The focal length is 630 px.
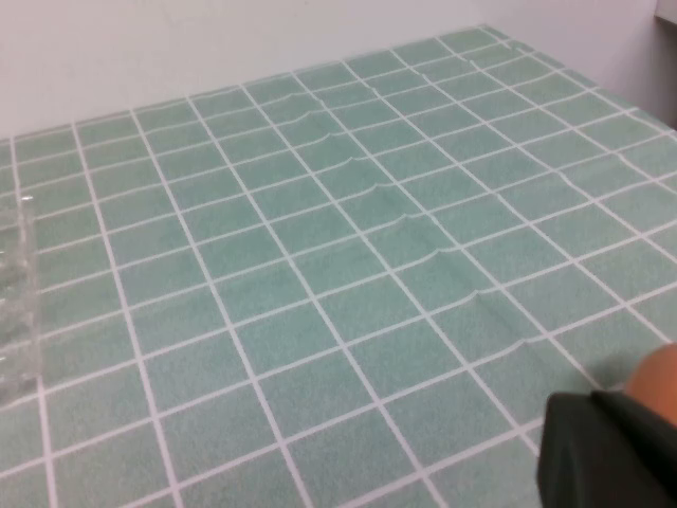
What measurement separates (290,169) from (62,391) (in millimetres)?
205

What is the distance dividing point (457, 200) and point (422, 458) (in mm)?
186

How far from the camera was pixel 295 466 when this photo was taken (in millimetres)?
266

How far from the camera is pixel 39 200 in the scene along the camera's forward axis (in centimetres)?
41.3

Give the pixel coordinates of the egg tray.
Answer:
(15,307)

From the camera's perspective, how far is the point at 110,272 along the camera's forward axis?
0.358 metres

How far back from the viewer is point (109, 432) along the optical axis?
0.921ft

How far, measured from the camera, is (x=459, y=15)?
584mm

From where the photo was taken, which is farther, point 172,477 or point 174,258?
point 174,258

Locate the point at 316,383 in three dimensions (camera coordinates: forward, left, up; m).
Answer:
(0.297, 0.006, -0.057)

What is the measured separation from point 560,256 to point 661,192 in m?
0.100

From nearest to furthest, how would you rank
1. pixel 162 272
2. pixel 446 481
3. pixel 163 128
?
pixel 446 481, pixel 162 272, pixel 163 128

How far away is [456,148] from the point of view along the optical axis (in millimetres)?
447

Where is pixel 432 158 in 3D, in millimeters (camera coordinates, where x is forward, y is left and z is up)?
(438, -71, 71)

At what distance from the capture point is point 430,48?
0.569m

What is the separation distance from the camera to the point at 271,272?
35.4 cm

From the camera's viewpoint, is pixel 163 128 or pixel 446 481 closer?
pixel 446 481

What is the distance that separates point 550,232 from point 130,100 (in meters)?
0.333
